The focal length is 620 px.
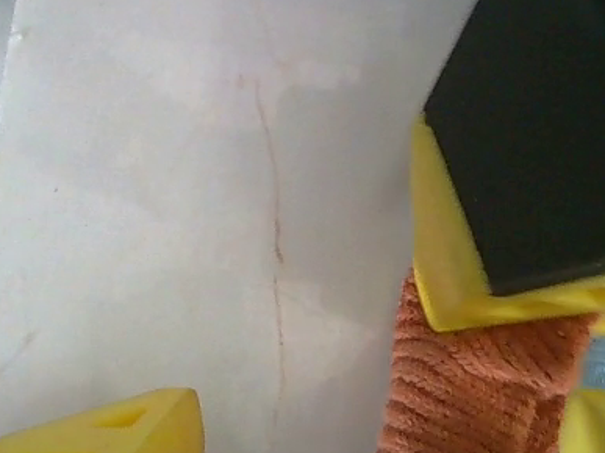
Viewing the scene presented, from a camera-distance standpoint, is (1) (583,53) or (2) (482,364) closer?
(1) (583,53)

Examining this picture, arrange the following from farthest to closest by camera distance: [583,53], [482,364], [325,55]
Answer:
[325,55] → [482,364] → [583,53]

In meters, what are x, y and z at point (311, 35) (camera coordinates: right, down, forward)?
(0.002, -0.042, 0.134)

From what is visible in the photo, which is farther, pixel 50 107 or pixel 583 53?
pixel 50 107

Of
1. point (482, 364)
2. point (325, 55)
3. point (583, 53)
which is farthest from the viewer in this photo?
point (325, 55)

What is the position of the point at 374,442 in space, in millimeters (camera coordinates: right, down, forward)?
(14, 43, 123)

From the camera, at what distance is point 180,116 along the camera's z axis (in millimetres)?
125

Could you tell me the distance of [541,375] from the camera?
0.107 metres

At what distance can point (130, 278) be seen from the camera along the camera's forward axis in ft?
0.390

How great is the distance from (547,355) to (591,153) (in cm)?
4.8

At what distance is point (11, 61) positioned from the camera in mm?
121

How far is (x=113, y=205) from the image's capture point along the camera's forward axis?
0.394 feet

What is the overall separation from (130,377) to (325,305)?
0.038 m

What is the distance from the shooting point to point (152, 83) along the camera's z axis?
0.125 meters

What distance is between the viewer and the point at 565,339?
101mm

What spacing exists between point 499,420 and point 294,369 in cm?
4.0

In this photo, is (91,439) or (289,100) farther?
(289,100)

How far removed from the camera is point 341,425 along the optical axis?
122 mm

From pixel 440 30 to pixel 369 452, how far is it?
0.095 m

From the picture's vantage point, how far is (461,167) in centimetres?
9.1

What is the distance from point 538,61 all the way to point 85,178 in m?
0.084

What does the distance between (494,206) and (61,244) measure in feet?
0.257

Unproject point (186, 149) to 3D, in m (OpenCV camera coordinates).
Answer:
(-0.023, -0.015, 0.124)
